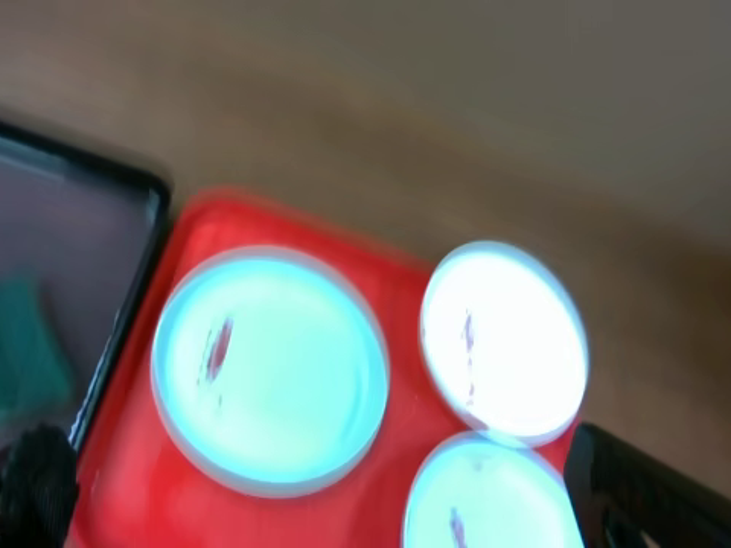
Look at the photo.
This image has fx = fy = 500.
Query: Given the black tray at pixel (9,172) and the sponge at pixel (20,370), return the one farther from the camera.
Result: The black tray.
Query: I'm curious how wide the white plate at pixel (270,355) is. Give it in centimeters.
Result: About 18.6 centimeters.
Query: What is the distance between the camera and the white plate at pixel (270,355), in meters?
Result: About 0.388 meters.
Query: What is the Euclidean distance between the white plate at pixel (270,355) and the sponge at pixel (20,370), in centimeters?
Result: About 16.9 centimeters.
